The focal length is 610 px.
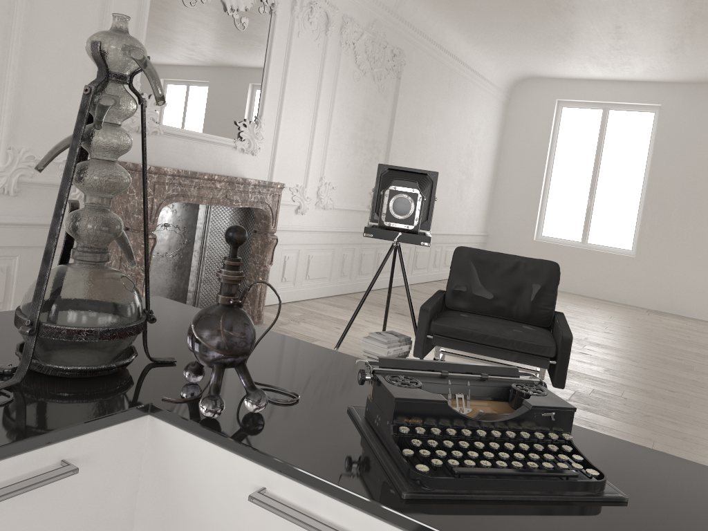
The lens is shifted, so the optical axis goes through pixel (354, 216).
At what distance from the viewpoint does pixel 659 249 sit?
10.3 m

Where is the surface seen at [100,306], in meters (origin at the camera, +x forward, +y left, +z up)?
(1.06, 0.44, -0.16)

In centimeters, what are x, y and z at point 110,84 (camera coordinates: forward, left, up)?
(110, 44, 24)

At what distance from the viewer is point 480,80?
10217mm

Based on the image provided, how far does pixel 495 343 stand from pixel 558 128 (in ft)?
27.5

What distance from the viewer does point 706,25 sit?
23.9ft

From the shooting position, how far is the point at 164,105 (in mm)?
4633

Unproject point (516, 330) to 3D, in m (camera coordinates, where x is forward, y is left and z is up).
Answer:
(3.95, -1.05, -0.74)

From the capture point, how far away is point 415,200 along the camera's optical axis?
4608mm

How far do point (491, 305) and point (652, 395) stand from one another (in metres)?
1.58

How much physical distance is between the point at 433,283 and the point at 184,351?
27.7 ft

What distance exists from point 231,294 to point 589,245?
35.7ft

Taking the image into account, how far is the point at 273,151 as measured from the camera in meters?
5.84

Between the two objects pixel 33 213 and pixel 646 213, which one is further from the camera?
pixel 646 213

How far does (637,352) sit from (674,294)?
4.36 meters

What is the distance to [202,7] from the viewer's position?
483 centimetres

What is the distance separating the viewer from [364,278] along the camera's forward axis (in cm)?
778

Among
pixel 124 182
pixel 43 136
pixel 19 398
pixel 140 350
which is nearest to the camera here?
pixel 19 398

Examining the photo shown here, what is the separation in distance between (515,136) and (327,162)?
19.8ft

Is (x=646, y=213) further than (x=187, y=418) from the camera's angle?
Yes

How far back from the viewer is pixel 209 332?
1018 millimetres

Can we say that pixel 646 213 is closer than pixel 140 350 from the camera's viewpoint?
No

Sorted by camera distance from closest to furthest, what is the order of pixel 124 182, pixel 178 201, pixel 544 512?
pixel 544 512
pixel 124 182
pixel 178 201
